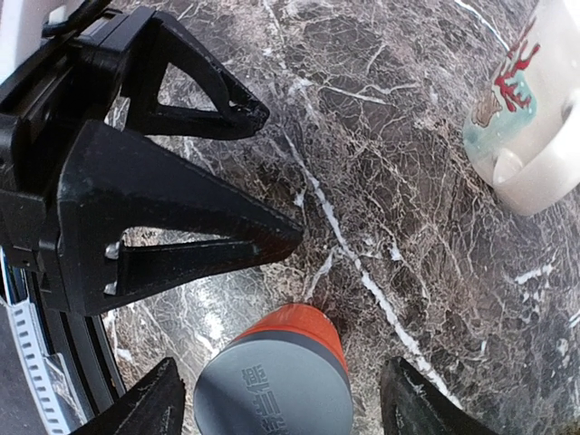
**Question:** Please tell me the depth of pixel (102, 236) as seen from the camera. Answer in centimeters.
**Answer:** 6.3

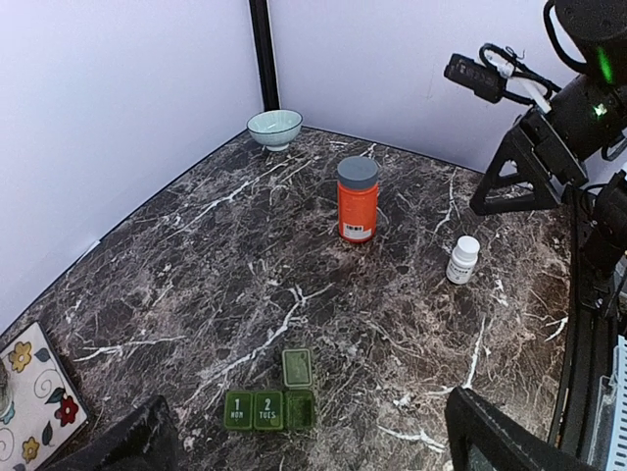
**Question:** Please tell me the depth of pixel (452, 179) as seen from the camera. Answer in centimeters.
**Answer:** 56.1

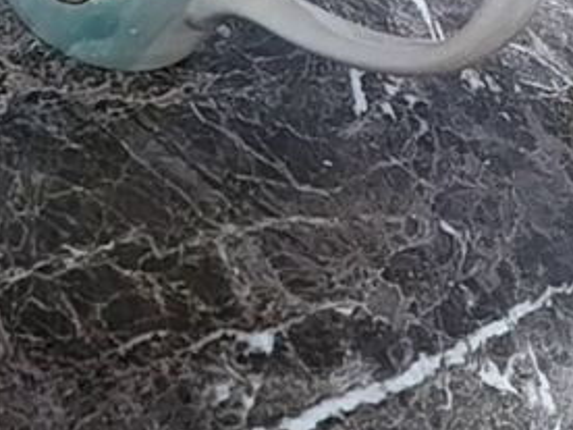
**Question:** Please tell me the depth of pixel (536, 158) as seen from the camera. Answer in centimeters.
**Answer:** 30.7

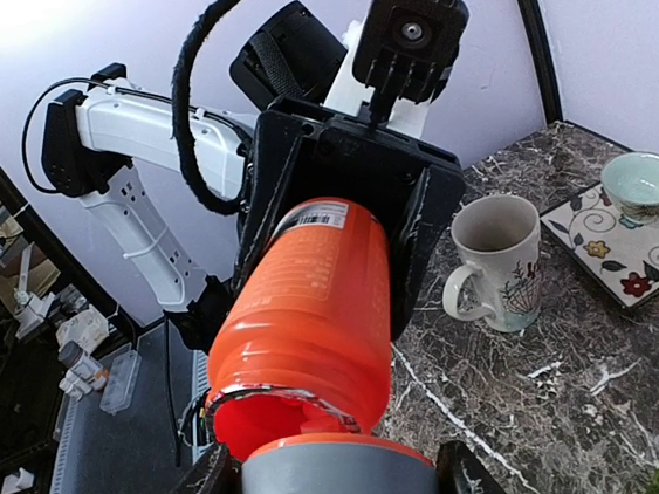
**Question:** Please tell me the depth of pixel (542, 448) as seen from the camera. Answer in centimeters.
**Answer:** 31.1

